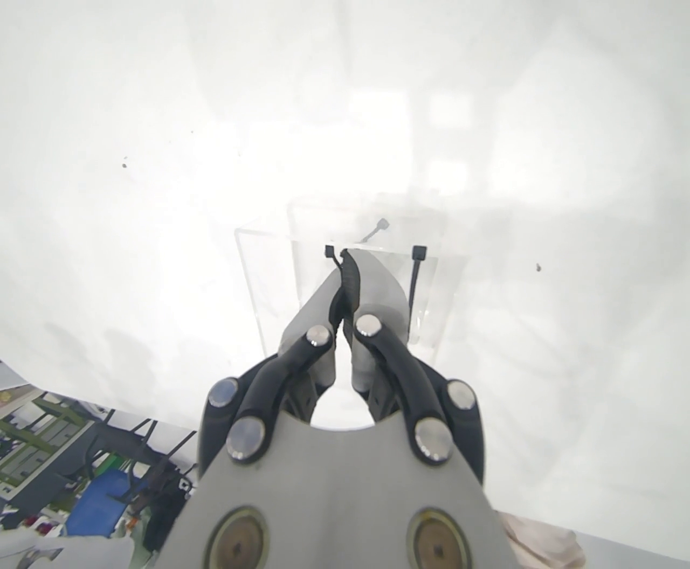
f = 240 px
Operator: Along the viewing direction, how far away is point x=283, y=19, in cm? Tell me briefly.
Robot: In this image, the depth of point x=283, y=19 is roughly 8.9 cm.
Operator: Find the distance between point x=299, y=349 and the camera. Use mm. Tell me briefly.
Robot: From where the picture was taken, point x=299, y=349 is about 80 mm away.
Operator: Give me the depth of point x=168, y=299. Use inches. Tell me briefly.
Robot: Along the camera's viewing axis, point x=168, y=299 is 8.1 in out.
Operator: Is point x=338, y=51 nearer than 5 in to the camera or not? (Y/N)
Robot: Y
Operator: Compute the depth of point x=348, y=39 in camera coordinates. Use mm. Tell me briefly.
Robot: Point x=348, y=39 lies at roughly 88 mm from the camera.
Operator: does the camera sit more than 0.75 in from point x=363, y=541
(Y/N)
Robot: Y
